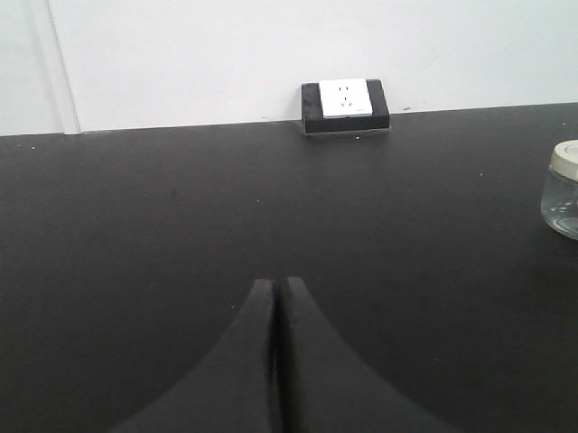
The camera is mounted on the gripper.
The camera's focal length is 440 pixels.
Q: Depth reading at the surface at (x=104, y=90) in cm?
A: 81
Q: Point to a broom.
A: not visible
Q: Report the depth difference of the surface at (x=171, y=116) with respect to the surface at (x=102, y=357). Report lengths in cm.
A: 52
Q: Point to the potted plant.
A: no potted plant in view
